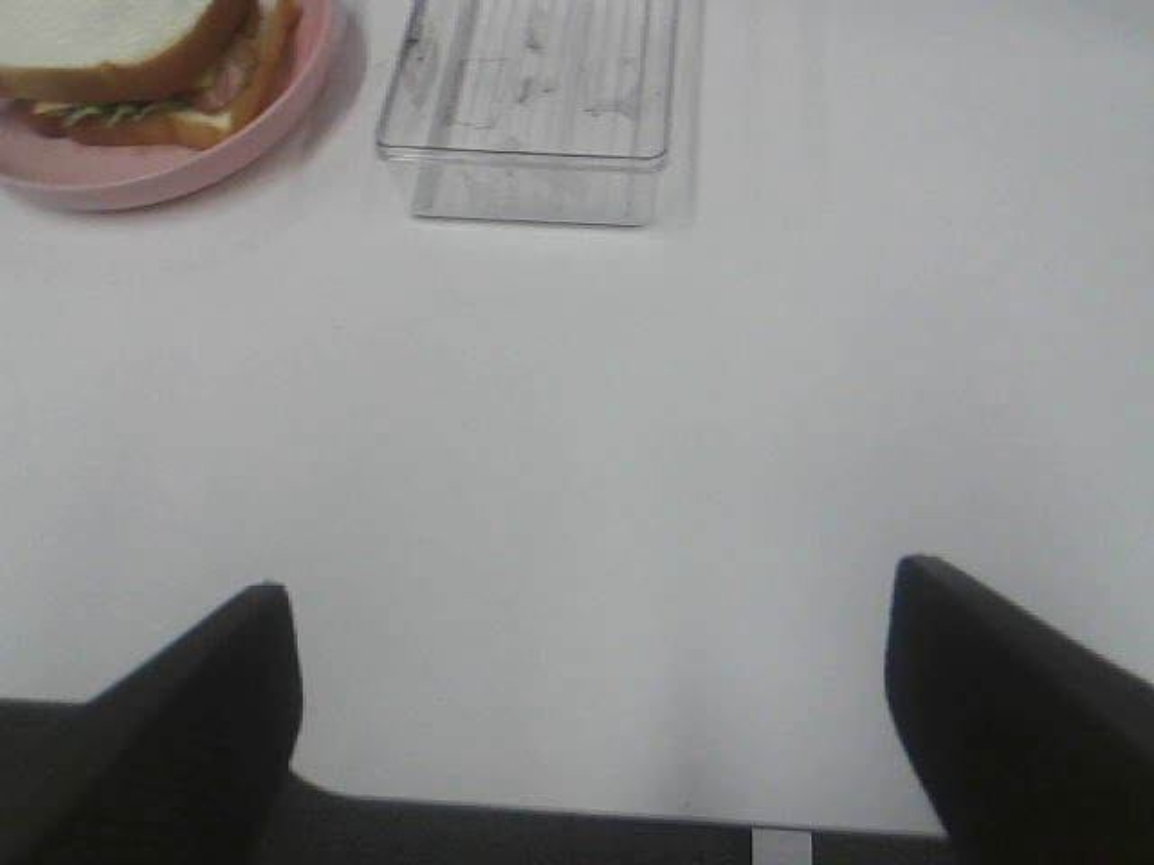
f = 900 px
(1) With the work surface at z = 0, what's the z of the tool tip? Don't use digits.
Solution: Two hundred twenty millimetres
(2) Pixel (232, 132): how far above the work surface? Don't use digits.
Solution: Twenty millimetres
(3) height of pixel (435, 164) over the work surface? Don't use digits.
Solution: Thirty-nine millimetres
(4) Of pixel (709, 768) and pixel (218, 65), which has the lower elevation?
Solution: Pixel (709, 768)
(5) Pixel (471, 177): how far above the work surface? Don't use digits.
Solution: Twenty-eight millimetres
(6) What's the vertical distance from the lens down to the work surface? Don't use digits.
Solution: Three hundred forty millimetres
